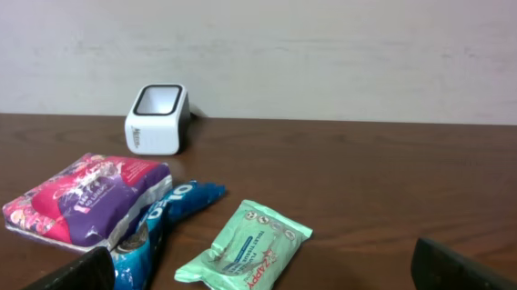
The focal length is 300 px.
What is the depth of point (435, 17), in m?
0.491
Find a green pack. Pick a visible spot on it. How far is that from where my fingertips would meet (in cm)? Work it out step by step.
Where the fingertips would meet: pixel (256, 270), depth ~ 9.5 cm
Green pack: pixel (239, 266), depth ~ 25.7 cm
Ahead = object depth - fingertip depth = 25.7 - 9.5 = 16.2 cm
Right of the fingertips ~ -1.5 cm
Down from the fingertips ~ 5.6 cm
Straight-line distance = sqrt(ahead**2 + right**2 + down**2) = sqrt(16.2**2 + (-1.5)**2 + 5.6**2) = 17.2 cm
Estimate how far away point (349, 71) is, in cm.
55.0
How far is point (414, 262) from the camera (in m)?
0.094
